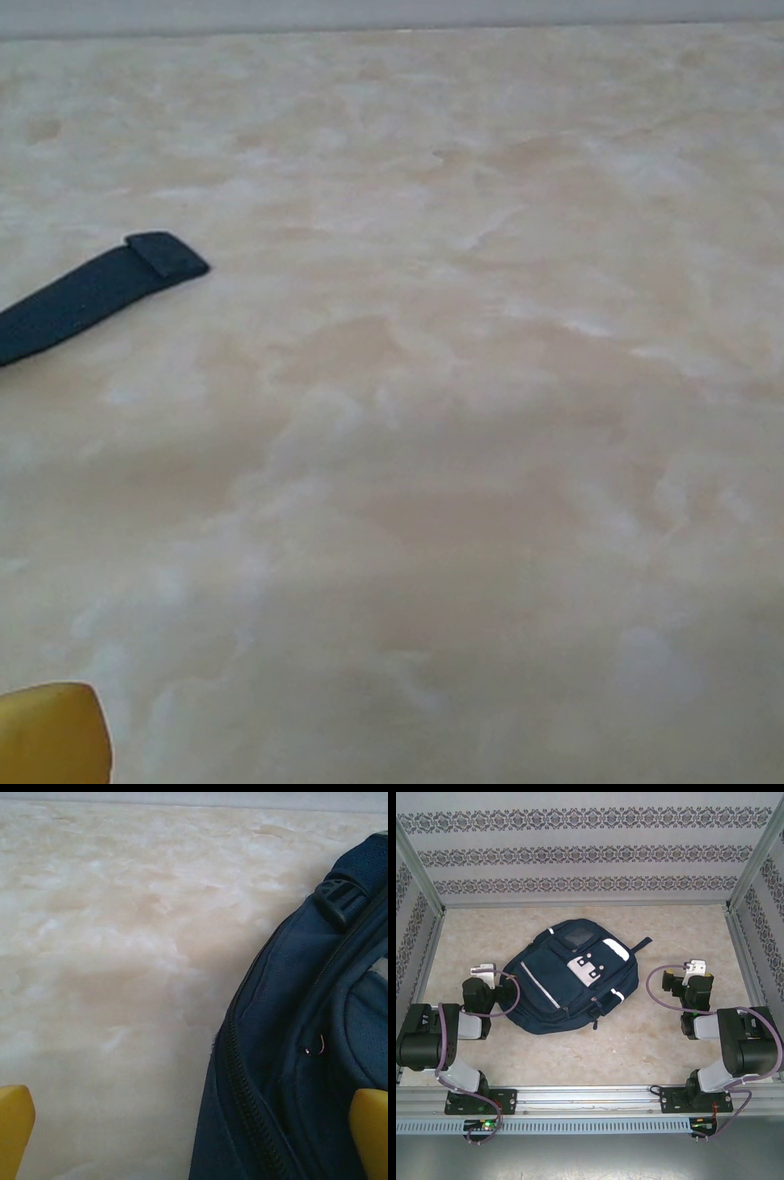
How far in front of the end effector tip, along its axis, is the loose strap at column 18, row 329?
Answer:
roughly 6.3 inches
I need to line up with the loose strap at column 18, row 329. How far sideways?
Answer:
5.7 inches to the left
